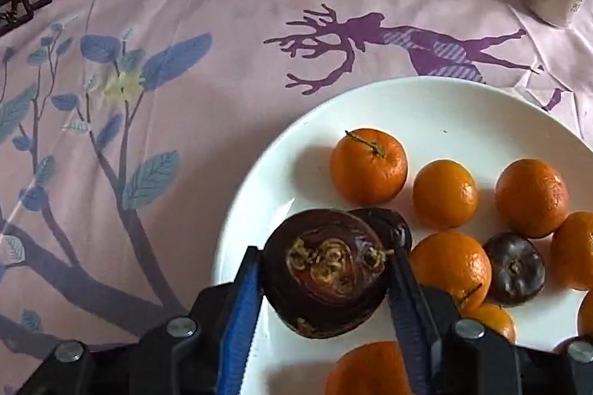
Question: Before the grasp: does the dark purple wrinkled round fruit at (325, 258) fit within a 0.6 in grip aperture?
A. Yes B. No
Answer: B

Question: How far is the white plate at (485, 142) from where the picture was taken?
A. 42.4 in B. 9.2 in C. 19.7 in D. 4.3 in
Answer: B

